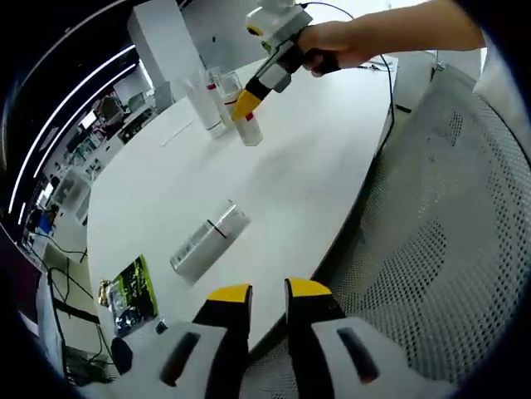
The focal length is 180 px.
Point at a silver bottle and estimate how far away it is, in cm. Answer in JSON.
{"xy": [207, 240], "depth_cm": 20.7}
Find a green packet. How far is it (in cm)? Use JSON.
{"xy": [131, 287], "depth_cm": 20.8}
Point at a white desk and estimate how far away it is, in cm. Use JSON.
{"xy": [166, 191], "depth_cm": 33.2}
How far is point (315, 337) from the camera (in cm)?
5.1
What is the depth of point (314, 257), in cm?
18.9
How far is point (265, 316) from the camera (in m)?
0.161
